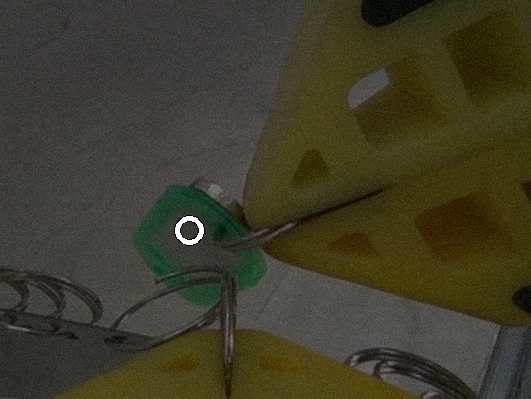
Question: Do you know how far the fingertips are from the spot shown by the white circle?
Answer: 0.022 metres

